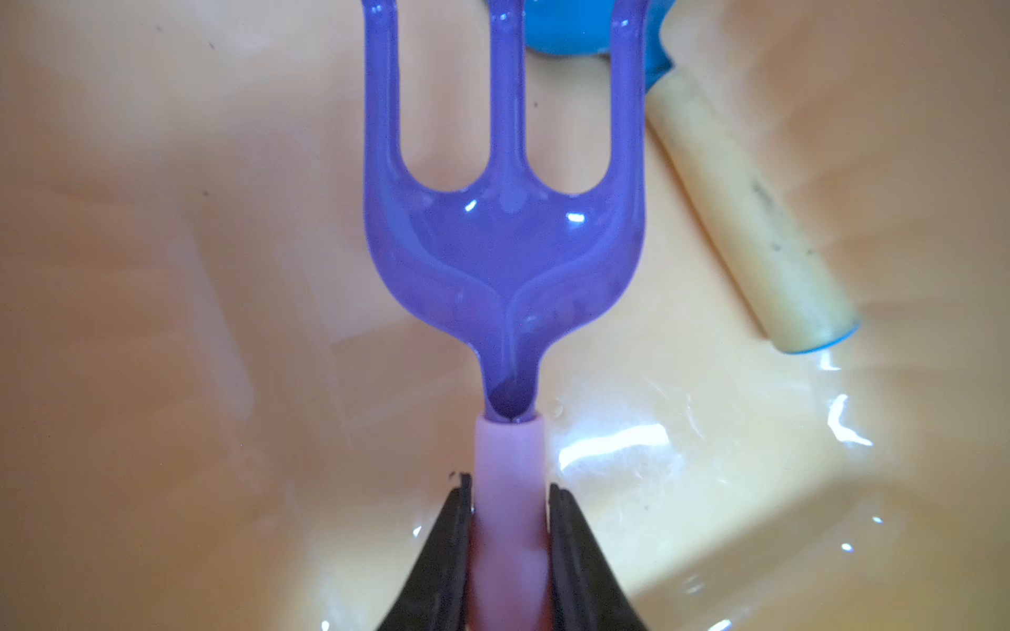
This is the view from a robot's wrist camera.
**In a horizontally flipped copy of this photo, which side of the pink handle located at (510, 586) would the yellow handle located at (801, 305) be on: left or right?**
Left

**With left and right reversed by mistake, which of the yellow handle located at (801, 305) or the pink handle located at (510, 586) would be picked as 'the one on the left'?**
The yellow handle

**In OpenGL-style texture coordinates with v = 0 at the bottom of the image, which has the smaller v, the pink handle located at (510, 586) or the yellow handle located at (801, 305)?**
The pink handle

